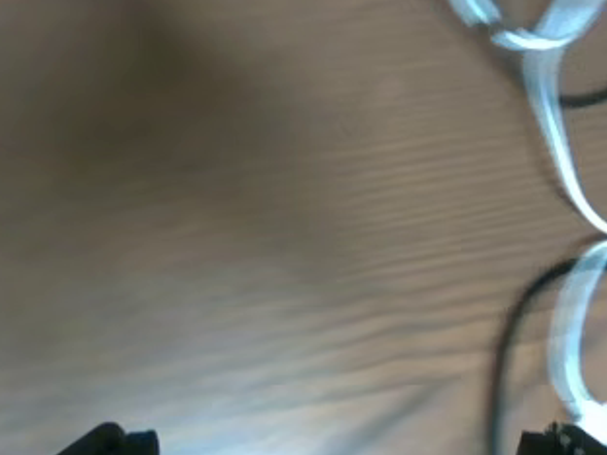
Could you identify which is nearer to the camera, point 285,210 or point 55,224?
point 55,224

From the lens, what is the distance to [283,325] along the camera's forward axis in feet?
0.80

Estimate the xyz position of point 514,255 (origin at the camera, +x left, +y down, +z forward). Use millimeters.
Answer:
(-94, 13, 276)

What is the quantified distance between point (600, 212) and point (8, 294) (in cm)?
25.3

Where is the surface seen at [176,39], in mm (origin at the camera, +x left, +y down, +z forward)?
(49, -73, 251)

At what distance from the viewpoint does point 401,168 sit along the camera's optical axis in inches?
10.55

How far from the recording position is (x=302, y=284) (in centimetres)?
24.9

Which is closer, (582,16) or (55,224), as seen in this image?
(55,224)

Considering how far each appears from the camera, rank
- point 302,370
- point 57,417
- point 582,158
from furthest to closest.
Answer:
point 582,158 > point 302,370 > point 57,417

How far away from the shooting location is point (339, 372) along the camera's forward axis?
0.25 m

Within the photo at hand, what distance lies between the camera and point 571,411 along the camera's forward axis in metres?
0.27

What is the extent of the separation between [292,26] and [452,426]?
0.18 meters

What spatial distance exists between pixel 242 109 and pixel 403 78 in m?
0.07

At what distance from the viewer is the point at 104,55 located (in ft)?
0.80

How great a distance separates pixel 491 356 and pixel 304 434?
0.286ft

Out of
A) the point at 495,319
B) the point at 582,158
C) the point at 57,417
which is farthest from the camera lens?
the point at 582,158

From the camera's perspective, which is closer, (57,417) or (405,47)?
(57,417)

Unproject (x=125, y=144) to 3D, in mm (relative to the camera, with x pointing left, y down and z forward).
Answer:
(66, -31, 240)

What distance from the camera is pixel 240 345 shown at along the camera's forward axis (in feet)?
0.79

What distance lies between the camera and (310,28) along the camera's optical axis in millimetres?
267

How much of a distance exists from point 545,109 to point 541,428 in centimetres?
14.6

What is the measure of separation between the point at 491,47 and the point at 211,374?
191 millimetres

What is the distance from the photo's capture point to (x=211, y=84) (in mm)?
252
